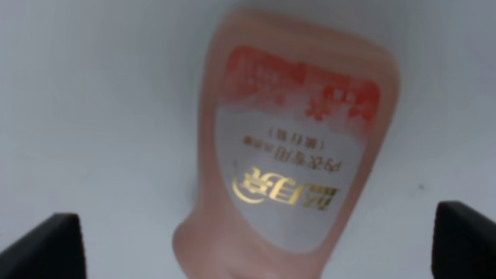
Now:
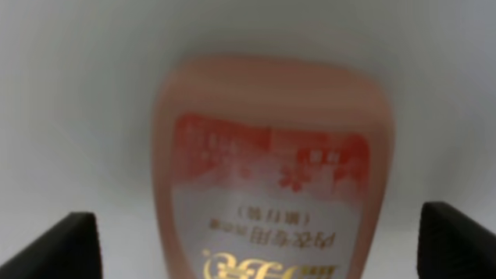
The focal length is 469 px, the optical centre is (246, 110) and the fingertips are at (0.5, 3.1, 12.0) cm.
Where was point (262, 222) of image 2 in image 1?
[286, 143]
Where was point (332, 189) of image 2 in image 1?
[345, 124]
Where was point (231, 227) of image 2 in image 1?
[261, 144]
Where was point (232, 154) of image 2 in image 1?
[273, 83]
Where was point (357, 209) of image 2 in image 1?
[362, 144]
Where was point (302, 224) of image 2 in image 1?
[317, 149]
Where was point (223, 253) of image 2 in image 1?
[250, 165]
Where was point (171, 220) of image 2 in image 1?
[212, 134]
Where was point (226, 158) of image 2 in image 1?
[267, 86]
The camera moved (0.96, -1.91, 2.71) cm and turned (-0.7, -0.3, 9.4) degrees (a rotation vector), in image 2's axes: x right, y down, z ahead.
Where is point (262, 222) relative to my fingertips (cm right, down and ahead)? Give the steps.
Match in image 1: (286, 143)
Lens distortion: small
With the camera's turn undone = (286, 143) rotated by (0.7, 0.3, -9.4) degrees = (293, 130)
Disparity in y = 130 − 222 = -92 px
Pixels from centre = 130 − 110 = 20 px
Depth = (focal length × move down − pixels from centre × move ahead) ÷ disparity = (469 × (-1.91) − 20 × 2.71) ÷ (-92) = (-895.79 − 54.2) ÷ (-92) = -949.99 ÷ (-92) = 10.3 cm
Right of the camera = (x − centre x) × depth ÷ focal length = (262 − 246) × 10.3 ÷ 469 = 0.4 cm
Down from the camera = (y − centre y) × depth ÷ focal length = (222 − 110) × 10.3 ÷ 469 = 2.5 cm
From the fingertips = (right, down, depth) − fingertips = (0.4, 2.5, 10.3) − (0.5, 3.1, 12.0) = (-0.1, -0.6, -1.7) cm
Would closing now pinch that exact spot? maybe
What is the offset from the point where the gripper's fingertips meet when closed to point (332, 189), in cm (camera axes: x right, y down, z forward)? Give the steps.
Match in image 1: (345, 124)
Lens distortion: small
With the camera's turn undone = (345, 124) rotated by (0.7, 0.3, -9.4) degrees = (348, 102)
Disparity in y = 102 − 189 = -87 px
Pixels from centre = 102 − 110 = -8 px
Depth = (focal length × move down − pixels from centre × move ahead) ÷ disparity = (469 × (-1.91) − (-8) × 2.71) ÷ (-87) = (-895.79 − (-21.68)) ÷ (-87) = -874.11 ÷ (-87) = 10.0 cm
Right of the camera = (x − centre x) × depth ÷ focal length = (332 − 246) × 10.0 ÷ 469 = 1.8 cm
Down from the camera = (y − centre y) × depth ÷ focal length = (189 − 110) × 10.0 ÷ 469 = 1.7 cm
From the fingertips = (right, down, depth) − fingertips = (1.8, 1.7, 10.0) − (0.5, 3.1, 12.0) = (1.3, -1.4, -2.0) cm
Would closing now pinch that exact spot? no
